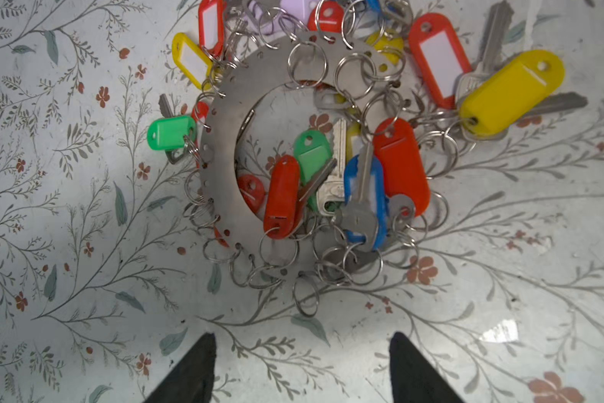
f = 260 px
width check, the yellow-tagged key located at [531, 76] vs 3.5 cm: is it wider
Nope
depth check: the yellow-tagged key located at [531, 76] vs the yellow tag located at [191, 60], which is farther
The yellow tag
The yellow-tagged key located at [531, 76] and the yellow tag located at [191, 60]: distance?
20 cm
